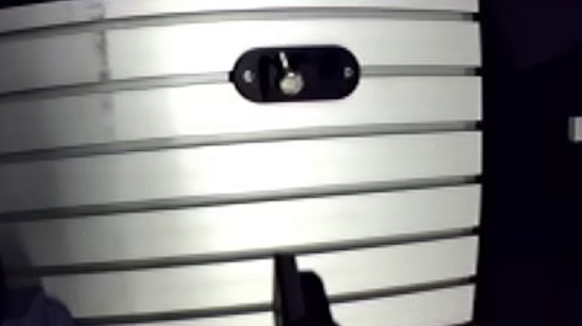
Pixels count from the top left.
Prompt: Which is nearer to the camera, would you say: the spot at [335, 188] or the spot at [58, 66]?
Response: The spot at [58, 66], it seems.

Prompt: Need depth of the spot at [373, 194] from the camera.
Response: Around 485 millimetres.

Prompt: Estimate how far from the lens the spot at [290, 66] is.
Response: Depth: 442 millimetres.

